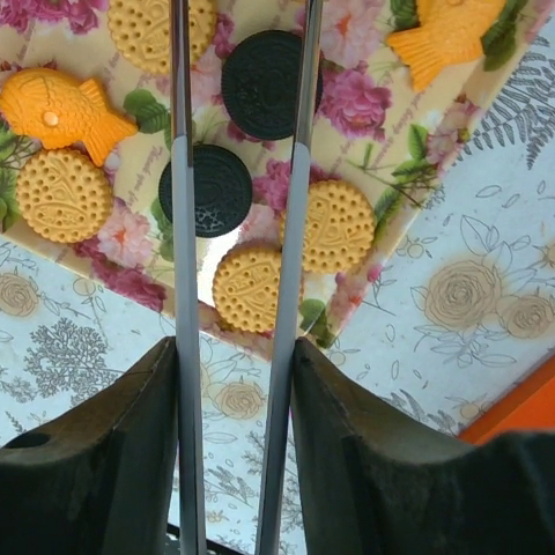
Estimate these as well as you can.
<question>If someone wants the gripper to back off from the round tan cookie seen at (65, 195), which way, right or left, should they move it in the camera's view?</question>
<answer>Right</answer>
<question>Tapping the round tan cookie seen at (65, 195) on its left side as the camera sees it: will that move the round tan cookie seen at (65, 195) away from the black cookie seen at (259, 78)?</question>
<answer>No</answer>
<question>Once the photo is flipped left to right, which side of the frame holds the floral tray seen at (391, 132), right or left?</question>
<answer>Left</answer>
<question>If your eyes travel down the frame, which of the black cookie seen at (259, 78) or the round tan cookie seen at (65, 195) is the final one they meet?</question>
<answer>The round tan cookie</answer>
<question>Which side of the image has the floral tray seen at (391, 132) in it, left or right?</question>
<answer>Right</answer>
